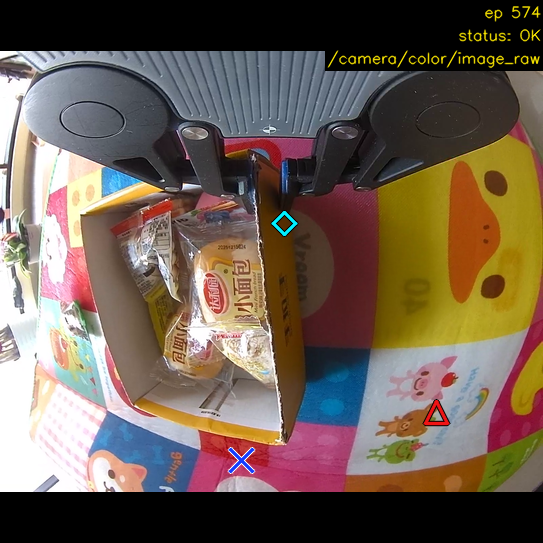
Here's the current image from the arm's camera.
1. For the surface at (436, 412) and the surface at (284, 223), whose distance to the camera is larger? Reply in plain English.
Looking at the surface at (436, 412) and the surface at (284, 223), the one further back is the surface at (436, 412).
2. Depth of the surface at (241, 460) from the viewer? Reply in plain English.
The range from the camera to the surface at (241, 460) is 0.258 m.
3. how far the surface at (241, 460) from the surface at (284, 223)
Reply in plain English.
A string stretched from the surface at (241, 460) to the surface at (284, 223) would measure 0.300 m.
